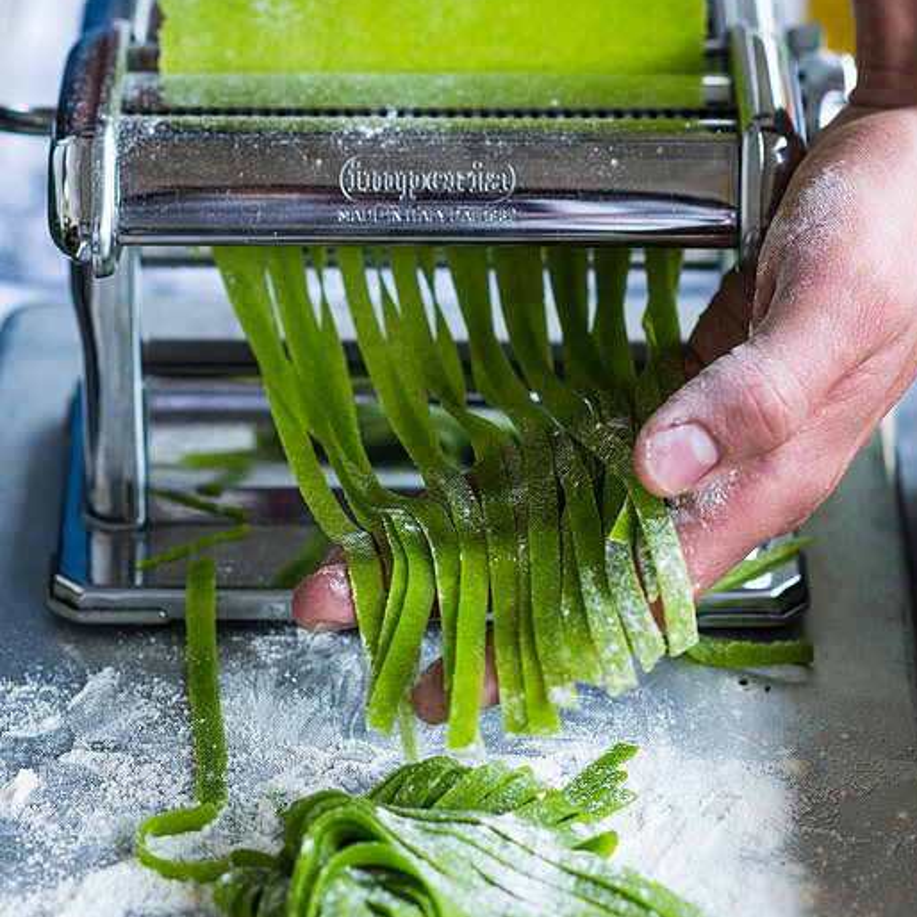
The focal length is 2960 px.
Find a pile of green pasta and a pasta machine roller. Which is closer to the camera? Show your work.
Pile of green pasta: pixel (468, 914), depth ≈ 67.1 cm
Pasta machine roller: pixel (371, 197), depth ≈ 76.2 cm
Depths: 67.1 < 76.2
Closer: pile of green pasta
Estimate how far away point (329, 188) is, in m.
0.76
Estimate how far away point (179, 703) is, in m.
0.77
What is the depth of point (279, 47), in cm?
80.8
